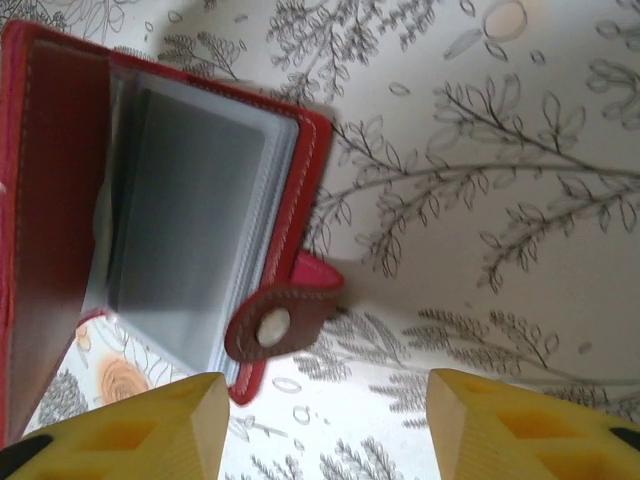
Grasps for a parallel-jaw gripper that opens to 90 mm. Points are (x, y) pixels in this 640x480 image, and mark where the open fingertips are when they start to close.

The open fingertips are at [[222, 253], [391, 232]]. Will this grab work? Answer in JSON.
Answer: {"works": false, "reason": "blocked"}

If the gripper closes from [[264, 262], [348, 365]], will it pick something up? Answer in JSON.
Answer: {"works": true}

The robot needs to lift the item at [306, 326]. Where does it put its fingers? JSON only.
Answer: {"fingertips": [[265, 275], [359, 337]]}

